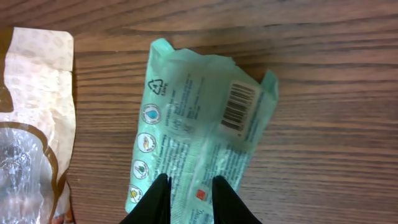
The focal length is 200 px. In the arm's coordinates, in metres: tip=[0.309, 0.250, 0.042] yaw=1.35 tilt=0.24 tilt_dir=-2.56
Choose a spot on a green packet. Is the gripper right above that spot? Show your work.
Green packet: at (199, 118)
Going straight down, the gripper lands at: (201, 170)
Error right in the picture ~ -0.002 m
Error up in the picture ~ 0.028 m
Picture right, in the arm's axes = (cos(yaw), sin(yaw)) = (cos(1.35), sin(1.35)) = (0.219, 0.976)
Picture up, in the arm's axes = (-sin(yaw), cos(yaw)) = (-0.976, 0.219)
Move = error right * picture right + error up * picture up = -0.002 * (0.219, 0.976) + 0.028 * (-0.976, 0.219) = (-0.028, 0.004) m
New position = tip + move = (0.309, 0.250) + (-0.028, 0.004) = (0.281, 0.254) m
Length of the move = sqrt((-0.028)**2 + 0.004**2) = 0.028 m
Lined up (within 0.02 m)? 0.028 >= 0.02, so no
